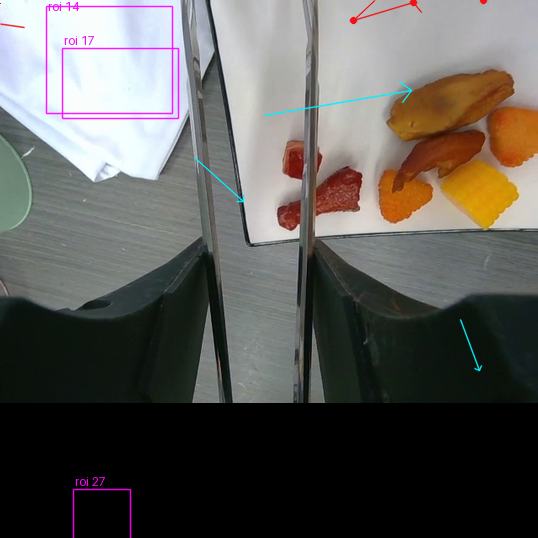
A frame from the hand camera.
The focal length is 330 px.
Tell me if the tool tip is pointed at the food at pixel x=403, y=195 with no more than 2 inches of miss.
nope
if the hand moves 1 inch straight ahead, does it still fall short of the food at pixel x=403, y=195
yep
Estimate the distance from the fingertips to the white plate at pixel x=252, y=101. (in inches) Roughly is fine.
The white plate at pixel x=252, y=101 is located 4 inches from the end effector's fingertips.
